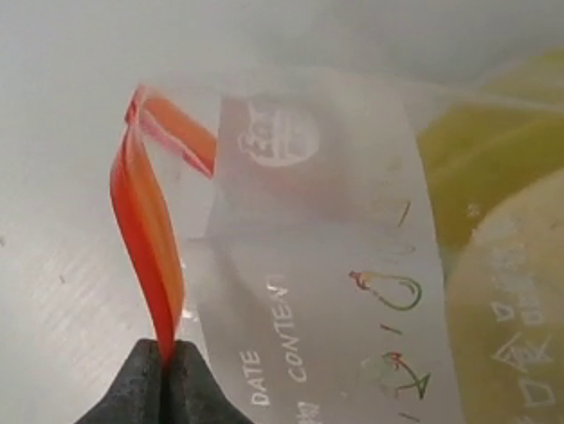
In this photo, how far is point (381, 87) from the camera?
0.249 m

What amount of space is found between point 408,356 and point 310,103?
9.1cm

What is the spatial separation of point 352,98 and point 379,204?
41 millimetres

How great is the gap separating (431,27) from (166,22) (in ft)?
0.322

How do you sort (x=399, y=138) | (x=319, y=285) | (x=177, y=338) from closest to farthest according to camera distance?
(x=177, y=338), (x=319, y=285), (x=399, y=138)

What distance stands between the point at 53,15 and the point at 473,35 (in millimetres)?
165

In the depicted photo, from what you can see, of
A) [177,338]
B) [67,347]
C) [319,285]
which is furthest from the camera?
[67,347]

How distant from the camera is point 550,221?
229 mm

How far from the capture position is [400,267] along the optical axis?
224 millimetres

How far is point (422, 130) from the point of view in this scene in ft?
0.789

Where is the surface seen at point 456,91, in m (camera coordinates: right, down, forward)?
(0.055, -0.039, 0.243)

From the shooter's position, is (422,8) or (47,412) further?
(47,412)

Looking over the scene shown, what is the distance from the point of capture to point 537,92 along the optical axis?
23.5cm

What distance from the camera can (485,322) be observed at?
22.5 centimetres

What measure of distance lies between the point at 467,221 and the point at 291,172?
59mm

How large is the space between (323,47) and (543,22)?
69 millimetres

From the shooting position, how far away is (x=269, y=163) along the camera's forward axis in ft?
0.713

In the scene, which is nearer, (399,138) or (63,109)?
(399,138)

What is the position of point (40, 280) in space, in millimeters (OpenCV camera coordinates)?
(-101, 29, 284)

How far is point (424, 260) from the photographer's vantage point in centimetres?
22.8

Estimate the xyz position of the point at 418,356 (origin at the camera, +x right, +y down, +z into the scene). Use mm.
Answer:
(40, 44, 217)

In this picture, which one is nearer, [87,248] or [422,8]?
[422,8]

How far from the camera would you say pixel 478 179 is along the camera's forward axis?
0.764 feet
